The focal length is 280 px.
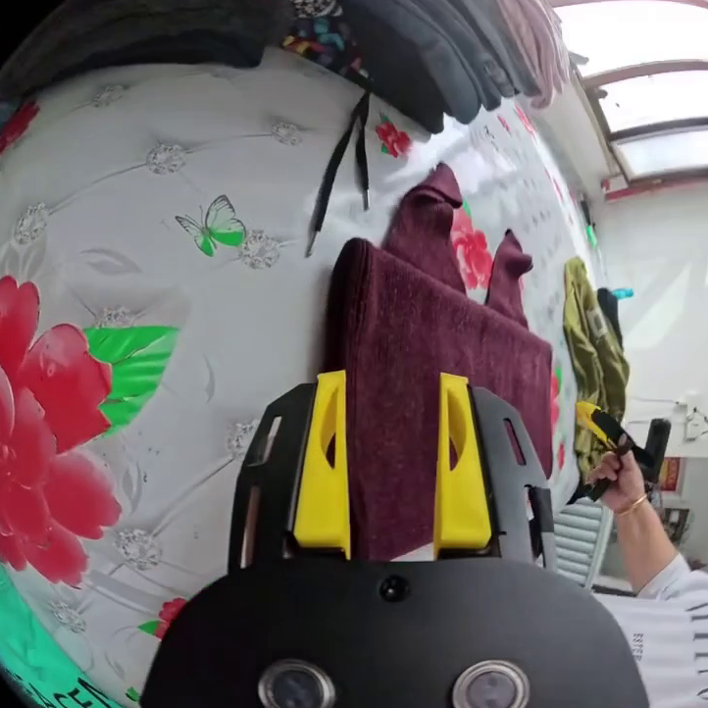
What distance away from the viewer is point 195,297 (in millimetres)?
172

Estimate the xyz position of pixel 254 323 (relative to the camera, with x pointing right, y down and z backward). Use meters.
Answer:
(-0.072, -0.023, -0.194)

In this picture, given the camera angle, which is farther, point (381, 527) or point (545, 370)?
point (545, 370)

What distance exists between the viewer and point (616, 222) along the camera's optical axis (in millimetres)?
1399

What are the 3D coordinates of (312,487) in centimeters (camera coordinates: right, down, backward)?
(-1.3, 3.7, -7.2)

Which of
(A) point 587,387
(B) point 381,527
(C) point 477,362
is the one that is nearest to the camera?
(B) point 381,527

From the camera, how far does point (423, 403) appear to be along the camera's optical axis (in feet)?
0.78

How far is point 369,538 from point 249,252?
23.8 centimetres

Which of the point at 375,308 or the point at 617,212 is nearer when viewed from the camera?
the point at 375,308

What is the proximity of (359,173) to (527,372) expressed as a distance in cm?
36.3

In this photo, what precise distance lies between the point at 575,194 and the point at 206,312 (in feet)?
8.00

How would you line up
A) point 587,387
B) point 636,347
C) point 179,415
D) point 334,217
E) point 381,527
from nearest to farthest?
point 179,415, point 381,527, point 334,217, point 587,387, point 636,347

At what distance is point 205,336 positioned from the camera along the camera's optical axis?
0.17 metres

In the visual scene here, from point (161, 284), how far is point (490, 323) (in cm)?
34.1

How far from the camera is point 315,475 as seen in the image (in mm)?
75

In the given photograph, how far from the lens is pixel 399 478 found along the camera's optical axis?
210mm

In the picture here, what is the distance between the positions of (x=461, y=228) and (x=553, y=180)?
3.767 ft

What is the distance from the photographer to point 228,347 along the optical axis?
0.597 ft

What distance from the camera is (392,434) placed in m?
0.21

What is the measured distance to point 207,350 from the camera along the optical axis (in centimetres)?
17.4

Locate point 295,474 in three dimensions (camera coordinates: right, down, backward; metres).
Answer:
(-0.018, 0.035, -0.076)

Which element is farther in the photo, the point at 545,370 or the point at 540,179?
the point at 540,179

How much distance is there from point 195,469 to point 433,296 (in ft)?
0.81
